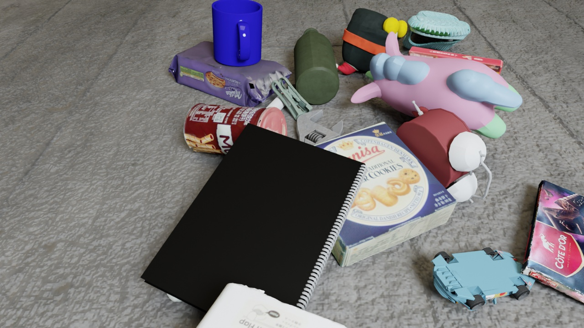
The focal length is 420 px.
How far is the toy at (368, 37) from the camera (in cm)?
74.9
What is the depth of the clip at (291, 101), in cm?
66.0
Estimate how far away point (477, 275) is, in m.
0.394
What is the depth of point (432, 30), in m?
0.791
